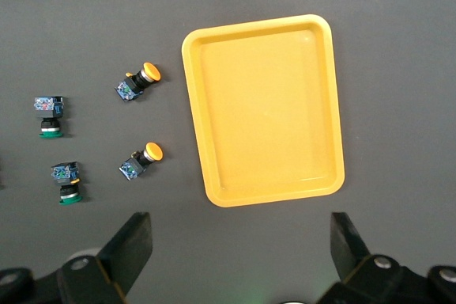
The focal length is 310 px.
Which direction, right or left, would a robot push the orange-yellow button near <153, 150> to get it to the yellow tray near <262, 86>?
1: left
2: right
Answer: 2
is the yellow tray near <262, 86> less than 0.48 m across
1: Yes
2: No
Answer: 1
can you tell me if the orange-yellow button is down or up from the yellow tray near <262, 86> in the picture?
1: up
2: down
Answer: 2
